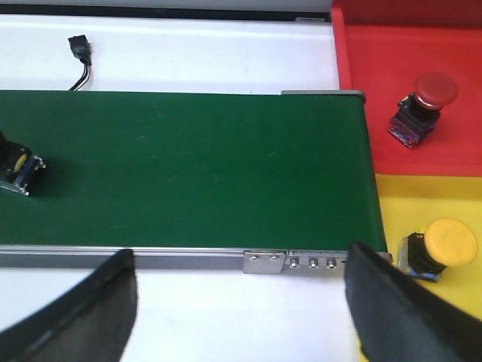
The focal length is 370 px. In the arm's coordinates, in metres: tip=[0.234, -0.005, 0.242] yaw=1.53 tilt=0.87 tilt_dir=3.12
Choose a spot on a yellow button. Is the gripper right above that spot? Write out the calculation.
Yellow button: pixel (450, 243)
Spot straight below the gripper: (252, 343)
Offset right in the picture ≈ 0.148 m
Offset up in the picture ≈ 0.060 m
Picture right, in the arm's axes = (cos(yaw), sin(yaw)) = (cos(1.53), sin(1.53)) = (0.041, 0.999)
Picture up, in the arm's axes = (-sin(yaw), cos(yaw)) = (-0.999, 0.041)
Move = offset right × picture right + offset up × picture up = 0.148 × (0.041, 0.999) + 0.060 × (-0.999, 0.041) = (-0.054, 0.150) m
New position = tip + move = (0.234, -0.005) + (-0.054, 0.150) = (0.180, 0.145) m
Length of the move = √((-0.054)² + 0.150²) = 0.159 m
Lined up (within 0.02 m)? 0.159 ≥ 0.02, so no
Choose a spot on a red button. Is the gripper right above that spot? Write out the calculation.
Red button: pixel (435, 88)
Spot straight below the gripper: (252, 343)
Offset right in the picture ≈ 0.173 m
Offset up in the picture ≈ 0.204 m
Picture right, in the arm's axes = (cos(yaw), sin(yaw)) = (cos(1.53), sin(1.53)) = (0.041, 0.999)
Picture up, in the arm's axes = (-sin(yaw), cos(yaw)) = (-0.999, 0.041)
Move = offset right × picture right + offset up × picture up = 0.173 × (0.041, 0.999) + 0.204 × (-0.999, 0.041) = (-0.197, 0.181) m
New position = tip + move = (0.234, -0.005) + (-0.197, 0.181) = (0.037, 0.176) m
Length of the move = √((-0.197)² + 0.181²) = 0.268 m
Lined up (within 0.02 m)? 0.268 ≥ 0.02, so no
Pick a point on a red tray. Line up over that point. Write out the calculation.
Red tray: pixel (390, 41)
Spot straight below the gripper: (252, 343)
Offset right in the picture ≈ 0.182 m
Offset up in the picture ≈ 0.344 m
Picture right, in the arm's axes = (cos(yaw), sin(yaw)) = (cos(1.53), sin(1.53)) = (0.041, 0.999)
Picture up, in the arm's axes = (-sin(yaw), cos(yaw)) = (-0.999, 0.041)
Move = offset right × picture right + offset up × picture up = 0.182 × (0.041, 0.999) + 0.344 × (-0.999, 0.041) = (-0.336, 0.196) m
New position = tip + move = (0.234, -0.005) + (-0.336, 0.196) = (-0.102, 0.191) m
Length of the move = √((-0.336)² + 0.196²) = 0.389 m
Already lined up (within 0.02 m)? 0.389 ≥ 0.02, so no
